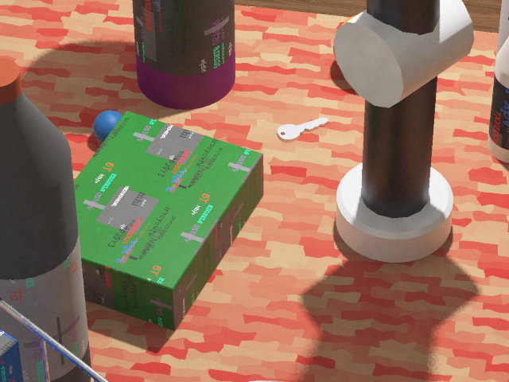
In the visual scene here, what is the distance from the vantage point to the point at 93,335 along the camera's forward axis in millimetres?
1623

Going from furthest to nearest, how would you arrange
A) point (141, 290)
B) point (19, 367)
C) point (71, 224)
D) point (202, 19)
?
point (202, 19) → point (141, 290) → point (71, 224) → point (19, 367)

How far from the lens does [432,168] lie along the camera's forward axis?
170.5 centimetres

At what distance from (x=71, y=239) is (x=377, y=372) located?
280 millimetres

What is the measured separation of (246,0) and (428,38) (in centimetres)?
167.3

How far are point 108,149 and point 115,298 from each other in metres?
0.140

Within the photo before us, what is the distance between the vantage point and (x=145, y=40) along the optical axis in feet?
5.812

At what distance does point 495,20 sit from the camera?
3156 mm

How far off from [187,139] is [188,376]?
0.722 ft

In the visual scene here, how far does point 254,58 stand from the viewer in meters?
1.857

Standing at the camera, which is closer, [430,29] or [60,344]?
[60,344]

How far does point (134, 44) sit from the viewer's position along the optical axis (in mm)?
1872

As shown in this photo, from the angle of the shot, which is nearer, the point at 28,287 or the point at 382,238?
the point at 28,287

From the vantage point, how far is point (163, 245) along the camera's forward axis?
162.3 cm

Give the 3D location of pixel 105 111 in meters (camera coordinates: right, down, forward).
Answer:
(-0.131, -0.070, 1.809)

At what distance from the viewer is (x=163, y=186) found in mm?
1670

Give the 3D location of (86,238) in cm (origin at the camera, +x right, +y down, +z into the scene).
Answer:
(-13.3, 3.7, 162.9)

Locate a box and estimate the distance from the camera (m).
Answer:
(160, 216), 1.647 m
